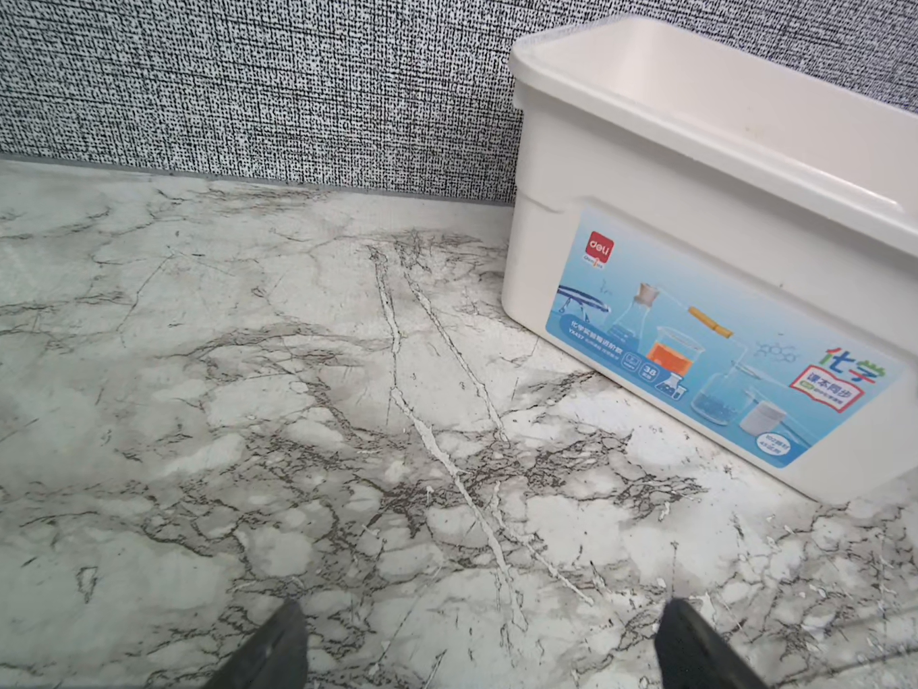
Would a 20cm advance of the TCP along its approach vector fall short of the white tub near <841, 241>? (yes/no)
no

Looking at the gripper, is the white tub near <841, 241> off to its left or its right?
Easy: right.

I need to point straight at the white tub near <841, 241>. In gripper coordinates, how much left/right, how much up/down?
You'd move 16.6cm right and 4.4cm up.

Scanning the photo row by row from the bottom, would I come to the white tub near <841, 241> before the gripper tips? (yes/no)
No.

